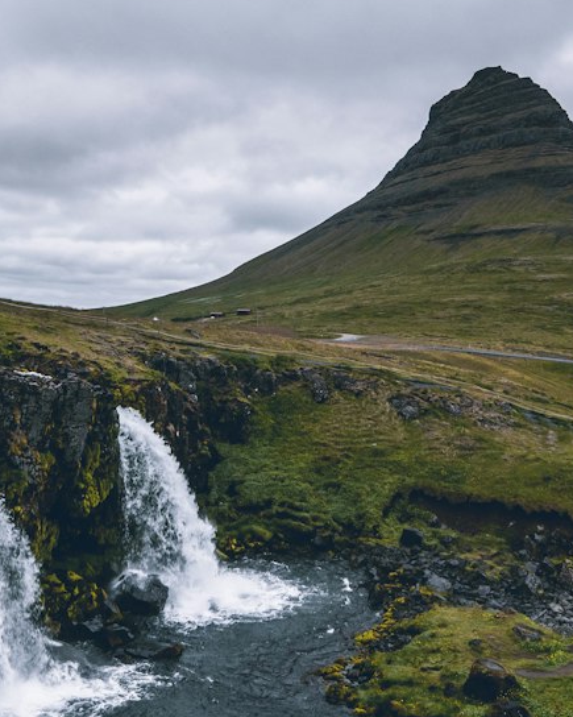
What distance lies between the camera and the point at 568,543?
60.1 meters

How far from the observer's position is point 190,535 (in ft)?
196

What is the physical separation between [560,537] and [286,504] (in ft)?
74.3

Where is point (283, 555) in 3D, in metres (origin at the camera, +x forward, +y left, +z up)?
(61.78, 0.02, -15.26)

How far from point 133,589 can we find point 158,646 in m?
6.05

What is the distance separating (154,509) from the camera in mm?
58725

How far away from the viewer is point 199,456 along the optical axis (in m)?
69.3

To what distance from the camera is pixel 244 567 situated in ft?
195

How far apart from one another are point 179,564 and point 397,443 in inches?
1026

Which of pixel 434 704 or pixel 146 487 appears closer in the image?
pixel 434 704

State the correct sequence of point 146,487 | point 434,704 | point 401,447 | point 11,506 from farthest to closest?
point 401,447, point 146,487, point 11,506, point 434,704

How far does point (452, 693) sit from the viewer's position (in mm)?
39019

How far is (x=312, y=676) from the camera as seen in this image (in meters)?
42.9

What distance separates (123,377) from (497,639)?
35919mm

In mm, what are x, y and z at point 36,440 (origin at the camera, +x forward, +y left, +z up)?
(50694, 16246, -5118)

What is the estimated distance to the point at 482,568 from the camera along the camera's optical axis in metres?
56.9

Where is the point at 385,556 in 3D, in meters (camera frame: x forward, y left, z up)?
(59.97, -7.83, -15.03)

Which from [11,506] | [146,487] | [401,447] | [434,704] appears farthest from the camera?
[401,447]

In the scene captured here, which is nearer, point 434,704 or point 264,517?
point 434,704

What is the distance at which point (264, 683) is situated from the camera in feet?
139

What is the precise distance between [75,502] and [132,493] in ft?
20.4

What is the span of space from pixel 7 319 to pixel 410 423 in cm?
4092
